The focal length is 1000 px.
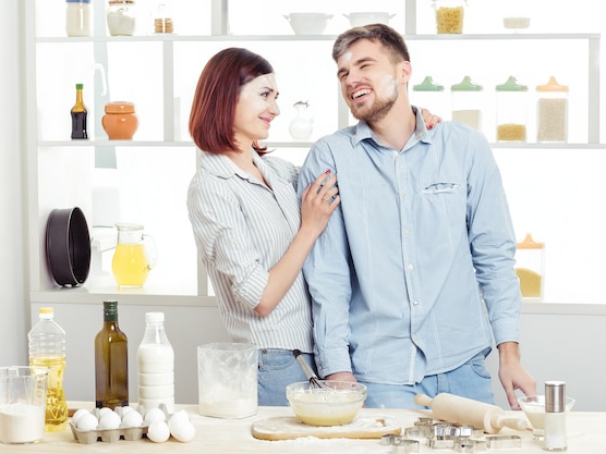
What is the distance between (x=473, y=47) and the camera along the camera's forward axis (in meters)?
3.82

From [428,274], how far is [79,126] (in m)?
1.54

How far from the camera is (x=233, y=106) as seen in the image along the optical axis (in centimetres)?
268

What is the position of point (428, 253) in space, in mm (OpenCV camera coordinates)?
(339, 71, 2702)

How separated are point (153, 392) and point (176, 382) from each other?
1.52 metres

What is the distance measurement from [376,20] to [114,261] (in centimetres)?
126

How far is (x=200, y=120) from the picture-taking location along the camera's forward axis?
269 cm

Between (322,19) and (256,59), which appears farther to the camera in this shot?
(322,19)

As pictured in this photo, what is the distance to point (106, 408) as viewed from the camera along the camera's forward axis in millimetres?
2006

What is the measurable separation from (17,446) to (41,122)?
1959 mm

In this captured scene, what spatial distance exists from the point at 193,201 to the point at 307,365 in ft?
1.70

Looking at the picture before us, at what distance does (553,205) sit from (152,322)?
2.25 meters

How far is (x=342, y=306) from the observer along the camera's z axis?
106 inches

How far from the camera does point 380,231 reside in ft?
8.89

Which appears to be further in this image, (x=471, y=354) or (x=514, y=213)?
(x=514, y=213)

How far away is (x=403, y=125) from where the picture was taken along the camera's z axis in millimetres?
2796

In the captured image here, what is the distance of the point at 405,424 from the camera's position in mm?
2051

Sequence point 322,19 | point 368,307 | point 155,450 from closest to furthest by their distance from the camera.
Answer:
1. point 155,450
2. point 368,307
3. point 322,19

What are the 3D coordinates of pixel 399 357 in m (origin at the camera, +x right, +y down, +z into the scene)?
(0.26, 0.35, 2.67)

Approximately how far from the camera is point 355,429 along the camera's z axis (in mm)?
1987

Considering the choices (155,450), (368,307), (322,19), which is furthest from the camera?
(322,19)

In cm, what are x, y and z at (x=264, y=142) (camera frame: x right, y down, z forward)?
(-13, -29, 348)

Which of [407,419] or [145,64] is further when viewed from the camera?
[145,64]
